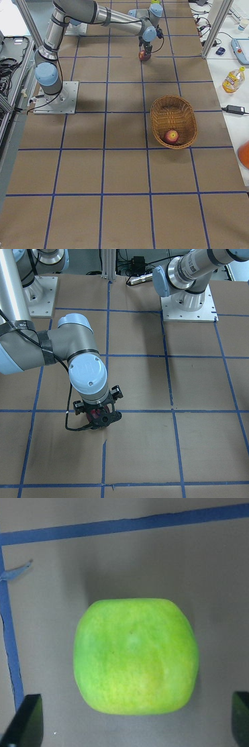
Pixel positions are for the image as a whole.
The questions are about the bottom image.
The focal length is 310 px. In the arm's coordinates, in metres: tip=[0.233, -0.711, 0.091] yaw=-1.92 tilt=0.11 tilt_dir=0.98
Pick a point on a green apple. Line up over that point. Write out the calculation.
Green apple: at (135, 656)
Where the gripper would land: (136, 688)
Error right in the image ≈ -0.001 m
Error up in the image ≈ 0.018 m
Image right, in the arm's axes = (cos(yaw), sin(yaw)) = (cos(-1.92), sin(-1.92)) = (-0.342, -0.940)
Image up, in the arm's axes = (-sin(yaw), cos(yaw)) = (0.940, -0.342)
Move = error right × image right + error up × image up = -0.001 × (-0.342, -0.940) + 0.018 × (0.940, -0.342) = (0.017, -0.005) m
Goal = tip + move = (0.233, -0.711) + (0.017, -0.005) = (0.250, -0.716) m
Distance to move = √(0.017² + (-0.005)²) = 0.018 m
Lined up before moving (within 0.02 m)? 0.018 < 0.02, so yes
